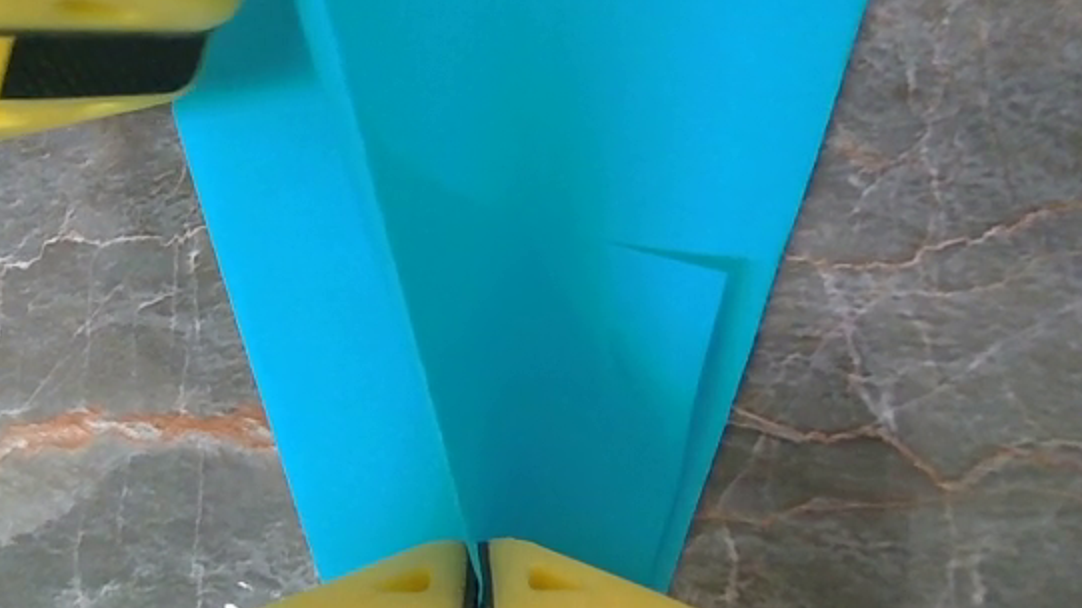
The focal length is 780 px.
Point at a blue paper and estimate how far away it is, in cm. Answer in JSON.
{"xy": [503, 157], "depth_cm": 10.4}
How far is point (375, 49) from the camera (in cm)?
11.2
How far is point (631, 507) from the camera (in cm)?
9.2
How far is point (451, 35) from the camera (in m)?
0.109
